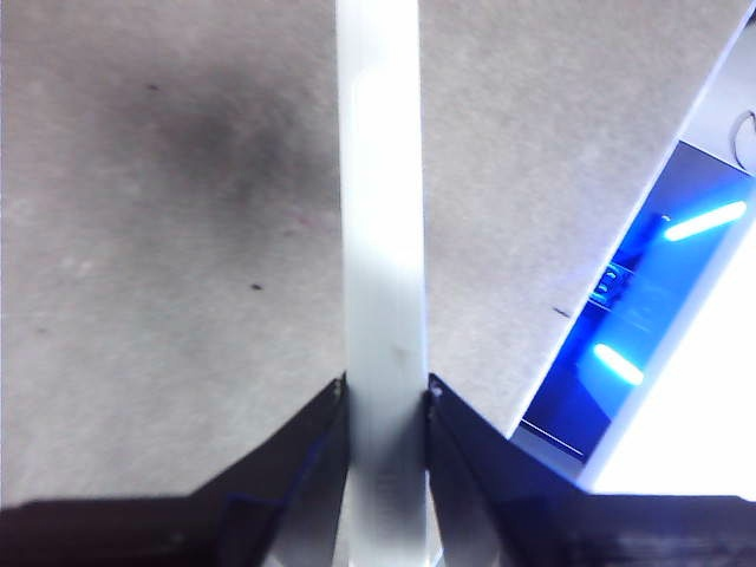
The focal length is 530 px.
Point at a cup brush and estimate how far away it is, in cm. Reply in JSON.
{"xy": [379, 236], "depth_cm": 11.4}
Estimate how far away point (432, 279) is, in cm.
27.9
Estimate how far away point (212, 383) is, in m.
0.291
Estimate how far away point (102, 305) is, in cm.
29.6
